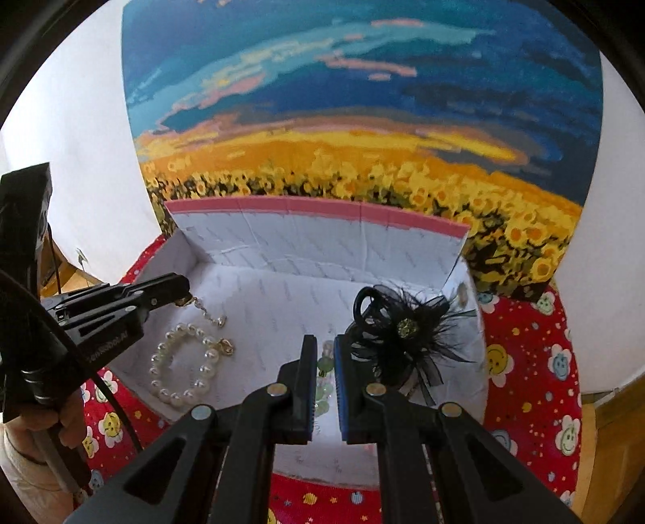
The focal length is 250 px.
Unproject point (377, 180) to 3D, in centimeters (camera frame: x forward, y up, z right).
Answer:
(17.9, 7.7, 4.2)

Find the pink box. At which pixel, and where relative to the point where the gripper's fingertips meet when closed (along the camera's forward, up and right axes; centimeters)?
(315, 210), offset (4.6, 8.7, -0.7)

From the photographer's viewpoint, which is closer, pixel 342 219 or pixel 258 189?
pixel 342 219

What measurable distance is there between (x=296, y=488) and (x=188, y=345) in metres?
0.151

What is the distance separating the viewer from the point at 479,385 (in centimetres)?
11.1

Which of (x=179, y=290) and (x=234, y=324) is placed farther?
(x=234, y=324)

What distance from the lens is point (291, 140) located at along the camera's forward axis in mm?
176

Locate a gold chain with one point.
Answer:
(206,310)

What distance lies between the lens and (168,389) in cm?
16.5

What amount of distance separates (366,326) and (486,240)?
0.131 metres

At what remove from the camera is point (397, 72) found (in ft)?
0.387

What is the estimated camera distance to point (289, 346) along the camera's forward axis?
19.0 centimetres

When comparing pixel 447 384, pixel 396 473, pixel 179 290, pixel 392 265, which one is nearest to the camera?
pixel 396 473

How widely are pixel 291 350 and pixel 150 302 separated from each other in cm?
11.3

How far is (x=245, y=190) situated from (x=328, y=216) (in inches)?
3.92

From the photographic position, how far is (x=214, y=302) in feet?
0.746

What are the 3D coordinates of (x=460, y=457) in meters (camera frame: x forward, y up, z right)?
(0.041, -0.043, 0.033)

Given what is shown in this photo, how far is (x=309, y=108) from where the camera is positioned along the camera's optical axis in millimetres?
154

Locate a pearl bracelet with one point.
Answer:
(184,365)

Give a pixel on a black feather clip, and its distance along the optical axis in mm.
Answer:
[403,331], 146 mm

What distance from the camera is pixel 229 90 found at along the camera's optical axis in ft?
0.506
